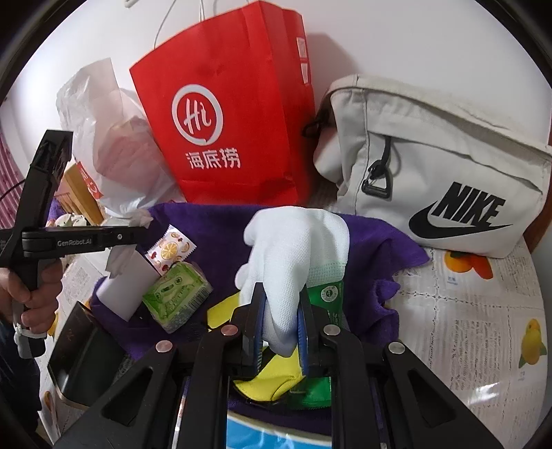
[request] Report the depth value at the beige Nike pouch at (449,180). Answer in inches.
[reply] Approximately 6.0 in.
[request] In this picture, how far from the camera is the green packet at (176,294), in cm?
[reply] It's about 19.8 cm away.
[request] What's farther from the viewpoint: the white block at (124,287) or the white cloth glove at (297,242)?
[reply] Farther: the white block
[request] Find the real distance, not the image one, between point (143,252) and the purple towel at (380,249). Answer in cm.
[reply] 31.1 cm
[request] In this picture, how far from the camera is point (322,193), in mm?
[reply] It's 317 mm away.
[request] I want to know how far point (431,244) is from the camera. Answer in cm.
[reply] 20.3 cm, roughly.
